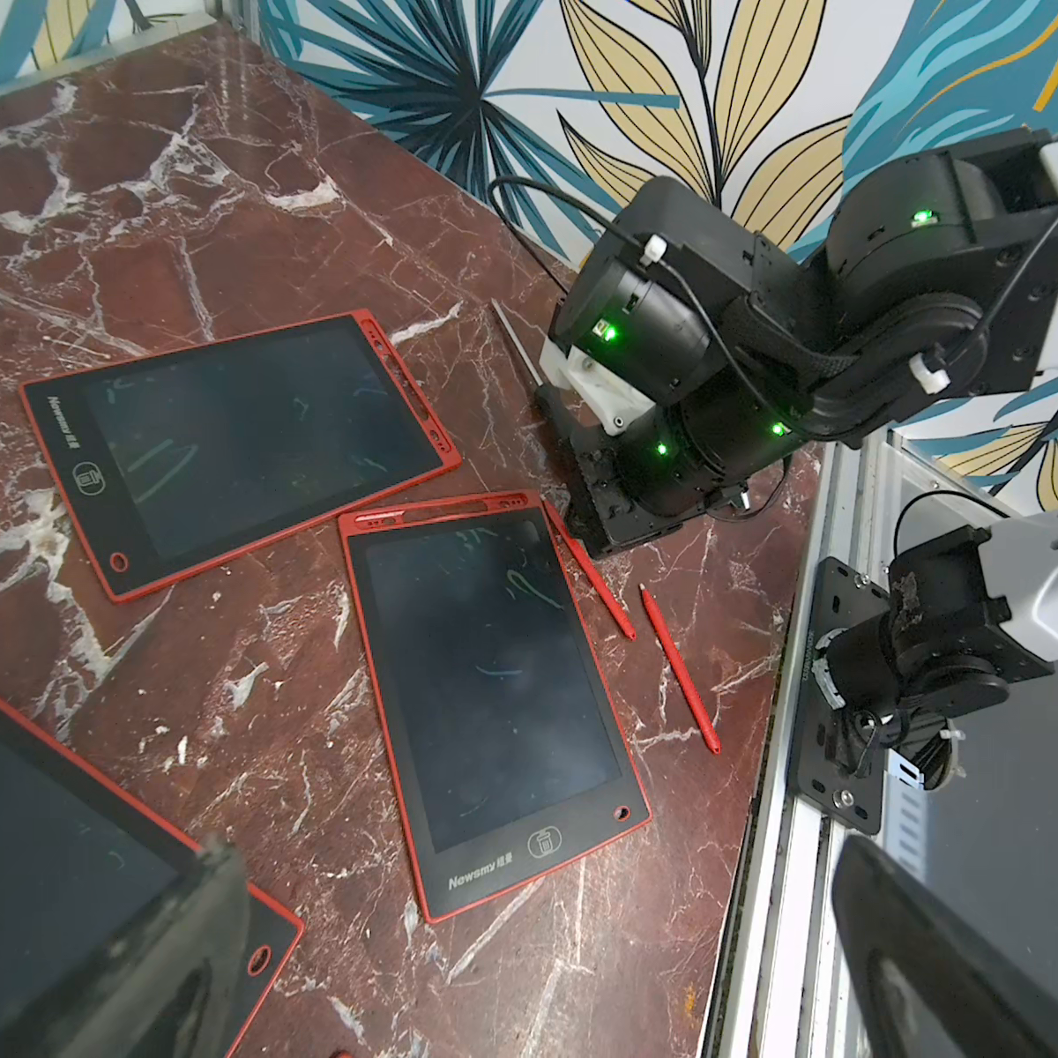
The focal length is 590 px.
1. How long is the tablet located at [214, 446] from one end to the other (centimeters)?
approximately 22.3 cm
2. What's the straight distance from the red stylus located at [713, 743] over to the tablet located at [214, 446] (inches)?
approximately 14.6 in
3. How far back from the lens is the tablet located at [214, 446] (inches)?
approximately 14.6 in
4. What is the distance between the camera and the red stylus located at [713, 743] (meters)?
approximately 0.402 m
